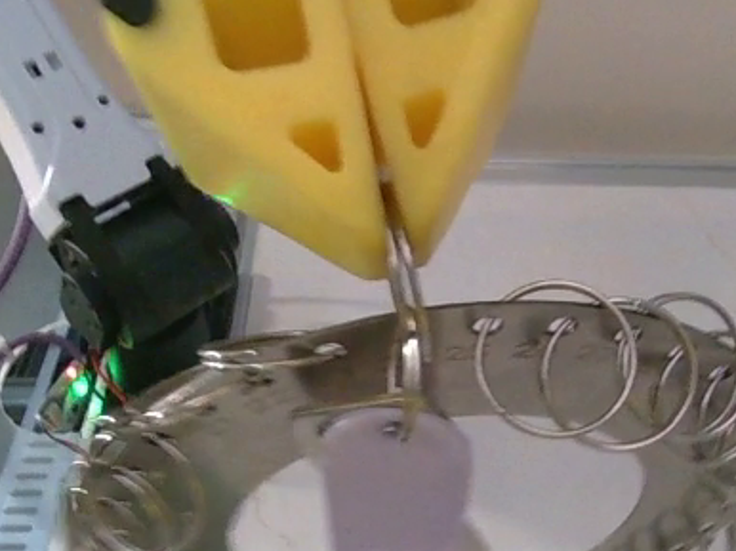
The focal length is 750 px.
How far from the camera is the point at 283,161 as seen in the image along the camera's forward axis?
0.274 ft

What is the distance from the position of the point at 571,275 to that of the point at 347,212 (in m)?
0.492

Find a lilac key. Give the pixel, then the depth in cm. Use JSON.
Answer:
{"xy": [395, 490], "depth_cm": 11.4}

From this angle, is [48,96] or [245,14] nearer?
[245,14]

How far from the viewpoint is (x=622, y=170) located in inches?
26.31

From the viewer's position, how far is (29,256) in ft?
1.838

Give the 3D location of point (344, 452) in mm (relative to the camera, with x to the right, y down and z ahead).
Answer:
(-4, 27, 112)

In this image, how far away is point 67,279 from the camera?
366mm

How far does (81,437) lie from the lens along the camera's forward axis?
440 mm

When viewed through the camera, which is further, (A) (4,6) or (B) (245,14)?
(A) (4,6)

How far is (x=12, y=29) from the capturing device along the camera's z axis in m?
0.357

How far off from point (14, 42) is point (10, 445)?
23.0 cm

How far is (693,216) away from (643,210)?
40 millimetres

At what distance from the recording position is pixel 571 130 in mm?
720

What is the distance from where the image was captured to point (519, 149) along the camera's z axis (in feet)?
2.399

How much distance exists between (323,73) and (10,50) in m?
0.325

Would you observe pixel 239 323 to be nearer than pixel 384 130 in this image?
No

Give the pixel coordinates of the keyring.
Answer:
[689, 389]

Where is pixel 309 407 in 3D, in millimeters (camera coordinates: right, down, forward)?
(-9, 19, 110)
